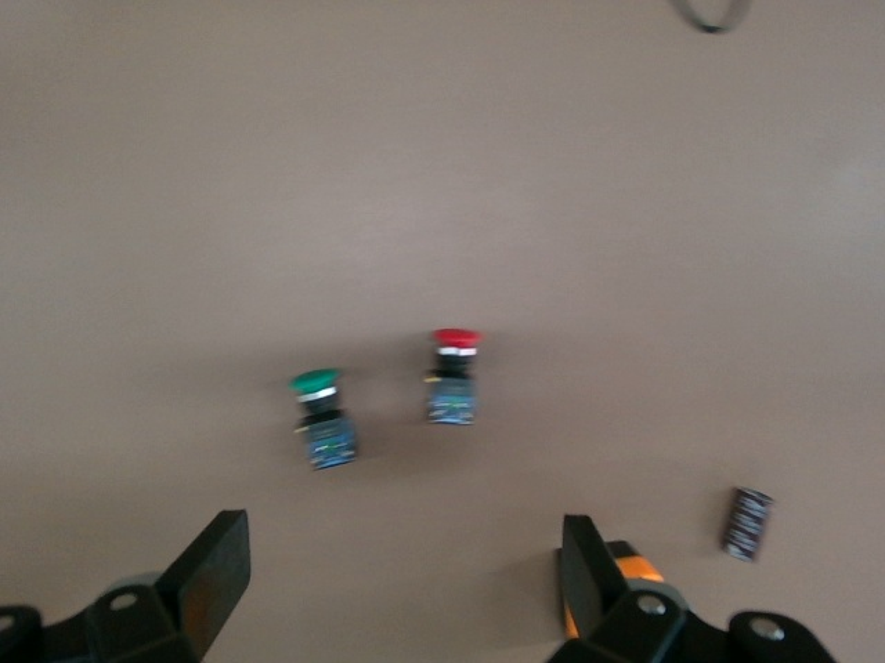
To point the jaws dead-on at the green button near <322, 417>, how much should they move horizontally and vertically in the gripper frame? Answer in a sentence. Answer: Move the gripper 0.089 metres left and 0.042 metres down.
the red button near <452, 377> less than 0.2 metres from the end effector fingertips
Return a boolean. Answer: False
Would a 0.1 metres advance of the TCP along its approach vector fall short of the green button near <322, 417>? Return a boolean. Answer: True
